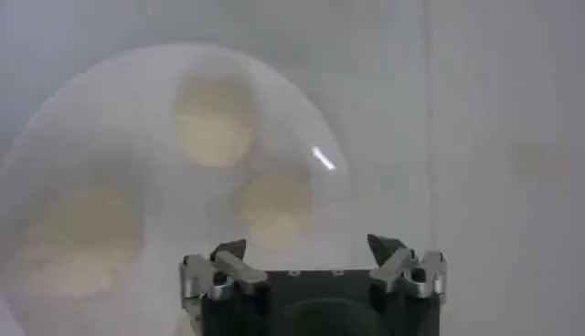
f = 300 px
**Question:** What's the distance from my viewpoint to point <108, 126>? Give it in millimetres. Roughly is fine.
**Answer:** Approx. 260 millimeters

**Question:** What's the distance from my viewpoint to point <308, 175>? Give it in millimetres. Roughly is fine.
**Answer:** Approx. 366 millimeters

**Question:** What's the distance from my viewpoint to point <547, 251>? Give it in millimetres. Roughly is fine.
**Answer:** Approx. 324 millimeters

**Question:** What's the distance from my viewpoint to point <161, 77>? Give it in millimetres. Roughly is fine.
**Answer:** Approx. 287 millimeters

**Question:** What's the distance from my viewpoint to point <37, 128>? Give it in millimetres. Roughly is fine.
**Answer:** Approx. 236 millimeters

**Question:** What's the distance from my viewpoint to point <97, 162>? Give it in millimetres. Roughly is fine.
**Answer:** Approx. 254 millimeters

